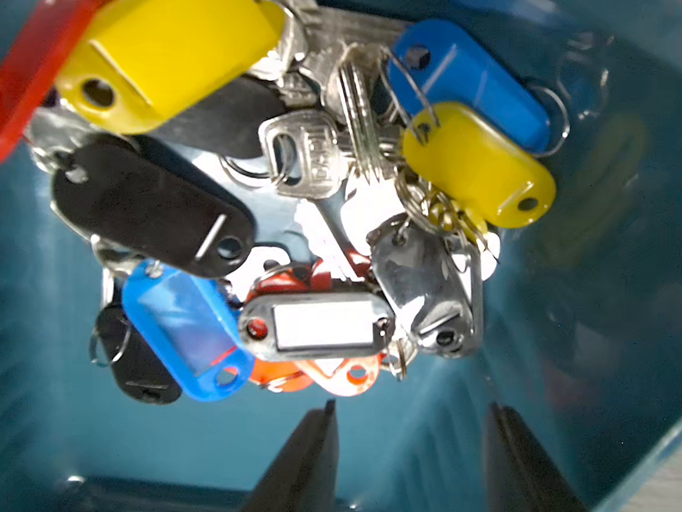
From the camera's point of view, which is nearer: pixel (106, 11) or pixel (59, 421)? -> pixel (106, 11)
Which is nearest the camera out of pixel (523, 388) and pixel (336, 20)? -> pixel (336, 20)
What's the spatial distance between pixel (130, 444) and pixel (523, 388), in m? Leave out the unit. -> 0.152
